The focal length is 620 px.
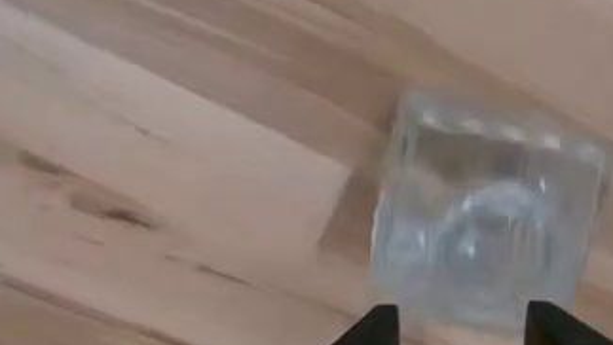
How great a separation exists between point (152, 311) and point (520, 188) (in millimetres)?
144

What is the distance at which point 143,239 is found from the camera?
23.4 centimetres

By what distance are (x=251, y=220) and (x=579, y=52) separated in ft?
0.420

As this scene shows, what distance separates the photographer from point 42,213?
23.7 centimetres

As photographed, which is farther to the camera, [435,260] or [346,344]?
[435,260]

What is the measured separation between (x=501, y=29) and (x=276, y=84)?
0.078 m

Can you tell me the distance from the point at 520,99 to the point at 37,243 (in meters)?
0.181

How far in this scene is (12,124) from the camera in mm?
231

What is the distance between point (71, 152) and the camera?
0.230 meters

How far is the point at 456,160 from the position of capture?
0.211 metres

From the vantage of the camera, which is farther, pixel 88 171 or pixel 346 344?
pixel 88 171

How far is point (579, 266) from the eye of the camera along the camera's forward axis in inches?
8.38

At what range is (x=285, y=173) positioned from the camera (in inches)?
8.70

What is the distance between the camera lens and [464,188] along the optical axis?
0.212 m

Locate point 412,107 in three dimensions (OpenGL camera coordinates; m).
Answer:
(0.037, 0.022, -0.210)

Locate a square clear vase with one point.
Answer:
(486,209)

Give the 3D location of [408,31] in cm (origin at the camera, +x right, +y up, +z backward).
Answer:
(3.4, 4.6, -20.5)

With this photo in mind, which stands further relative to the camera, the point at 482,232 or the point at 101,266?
the point at 101,266
